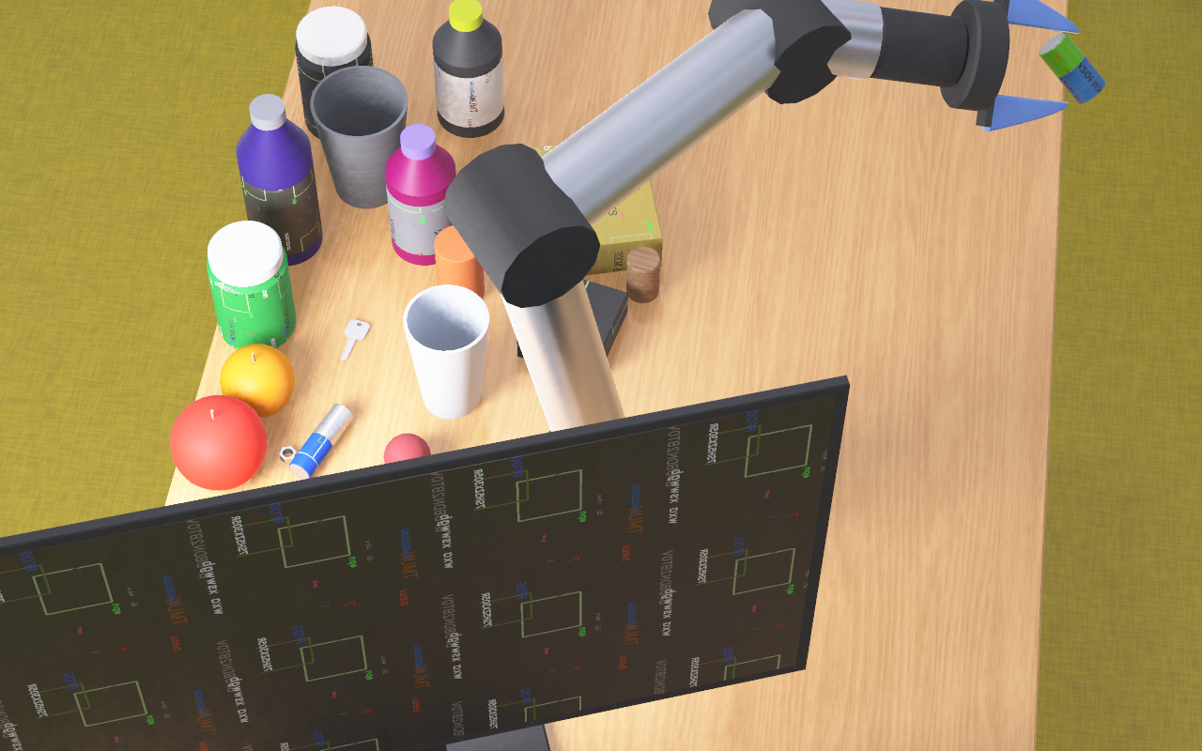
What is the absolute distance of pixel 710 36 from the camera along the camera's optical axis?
1.769 m

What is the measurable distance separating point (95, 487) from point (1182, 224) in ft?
4.726

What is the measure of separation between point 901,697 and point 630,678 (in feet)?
0.875

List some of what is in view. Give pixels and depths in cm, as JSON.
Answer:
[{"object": "cup", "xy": [360, 130], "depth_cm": 225.6}, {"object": "bottle", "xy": [280, 178], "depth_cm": 211.6}]

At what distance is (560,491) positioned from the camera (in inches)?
62.44

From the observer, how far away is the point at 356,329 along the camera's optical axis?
216.9 centimetres

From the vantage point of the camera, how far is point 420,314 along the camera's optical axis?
207.0 cm

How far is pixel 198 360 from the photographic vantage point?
3.101 metres

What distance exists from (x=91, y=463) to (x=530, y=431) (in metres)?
1.061

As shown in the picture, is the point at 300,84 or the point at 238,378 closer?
the point at 238,378

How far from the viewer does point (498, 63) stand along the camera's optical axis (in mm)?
2245

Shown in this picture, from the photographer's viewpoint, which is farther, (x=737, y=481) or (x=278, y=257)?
(x=278, y=257)

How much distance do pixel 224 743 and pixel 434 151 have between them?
60.2 centimetres

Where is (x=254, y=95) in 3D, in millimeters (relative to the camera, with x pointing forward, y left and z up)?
(3359, 472, 382)

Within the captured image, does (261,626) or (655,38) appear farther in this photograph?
(655,38)

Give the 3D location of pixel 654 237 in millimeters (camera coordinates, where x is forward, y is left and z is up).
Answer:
(2181, -48, 122)

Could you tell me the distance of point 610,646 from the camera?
1.769m

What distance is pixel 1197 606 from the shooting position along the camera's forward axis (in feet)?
9.531
